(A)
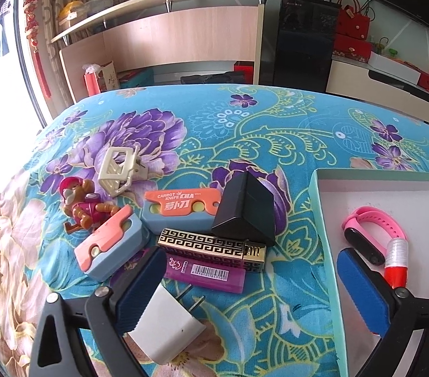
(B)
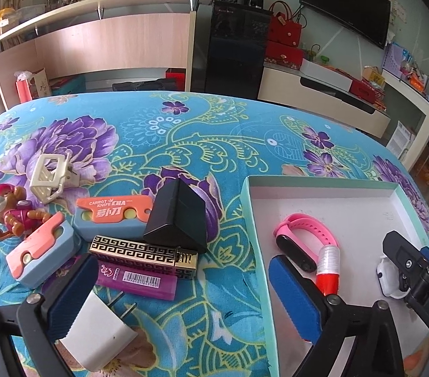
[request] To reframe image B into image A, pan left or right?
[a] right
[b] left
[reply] [b] left
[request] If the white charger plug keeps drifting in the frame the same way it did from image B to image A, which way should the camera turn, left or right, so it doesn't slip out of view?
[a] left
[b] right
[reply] [b] right
